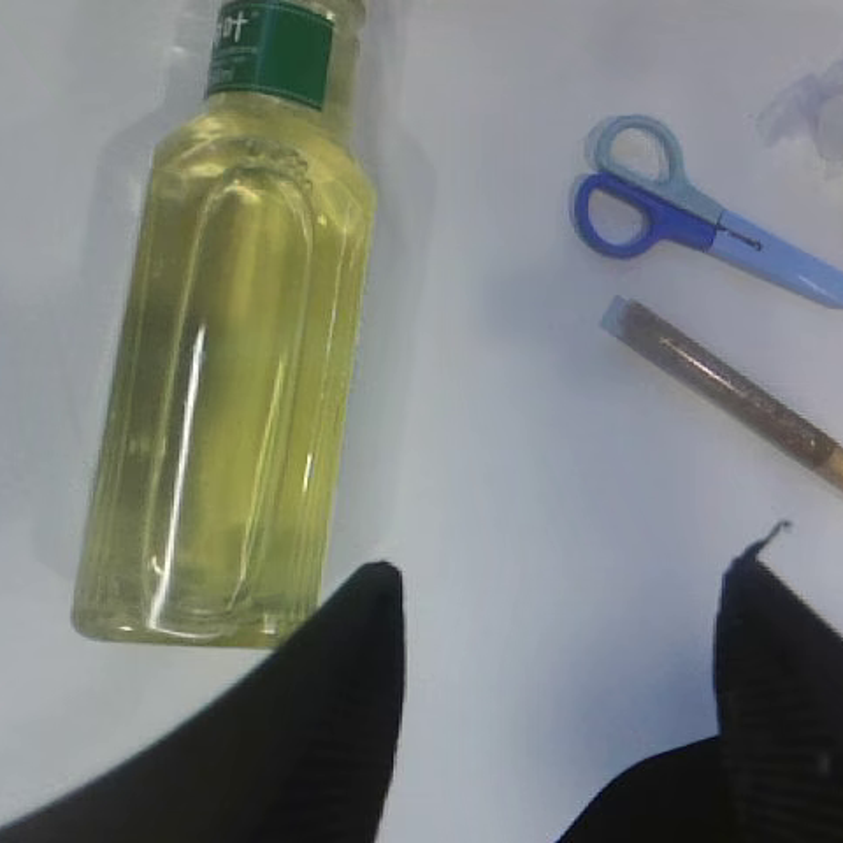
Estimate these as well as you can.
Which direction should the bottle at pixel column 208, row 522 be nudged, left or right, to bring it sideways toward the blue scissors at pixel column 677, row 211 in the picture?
right
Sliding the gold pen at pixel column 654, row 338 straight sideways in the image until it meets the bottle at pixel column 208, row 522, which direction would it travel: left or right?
left
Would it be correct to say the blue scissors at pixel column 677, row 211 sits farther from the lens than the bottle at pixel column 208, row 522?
yes
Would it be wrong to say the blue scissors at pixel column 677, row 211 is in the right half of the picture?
no
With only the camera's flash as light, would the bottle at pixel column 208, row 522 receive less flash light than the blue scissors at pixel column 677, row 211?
no
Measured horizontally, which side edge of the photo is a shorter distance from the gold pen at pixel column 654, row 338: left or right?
right
